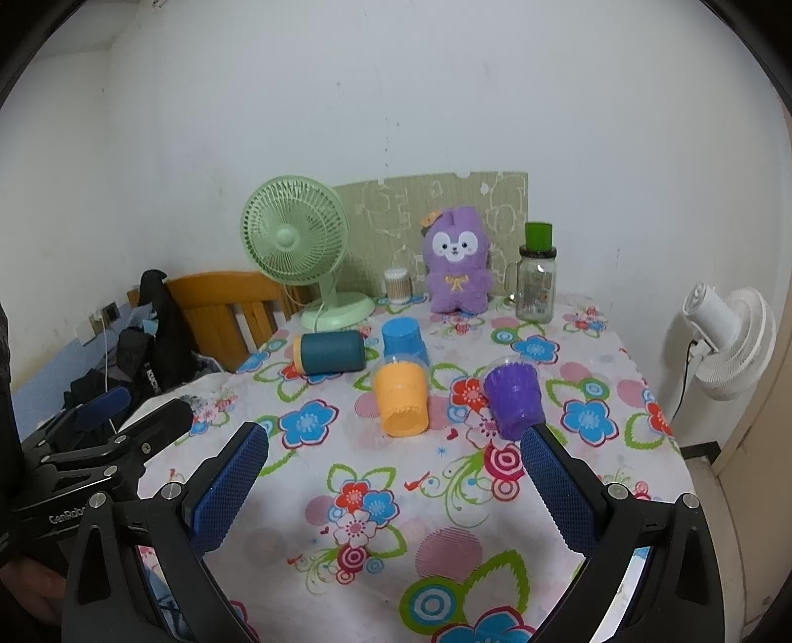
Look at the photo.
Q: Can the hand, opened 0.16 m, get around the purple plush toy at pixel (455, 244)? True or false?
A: True.
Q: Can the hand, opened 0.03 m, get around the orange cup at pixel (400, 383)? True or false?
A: False.
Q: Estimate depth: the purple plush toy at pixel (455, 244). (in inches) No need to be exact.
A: 23
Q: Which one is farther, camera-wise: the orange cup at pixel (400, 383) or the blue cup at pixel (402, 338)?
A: blue cup
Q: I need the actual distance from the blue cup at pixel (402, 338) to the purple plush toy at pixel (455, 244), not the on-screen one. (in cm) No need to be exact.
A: 27
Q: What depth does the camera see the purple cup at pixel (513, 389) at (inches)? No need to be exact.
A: 12
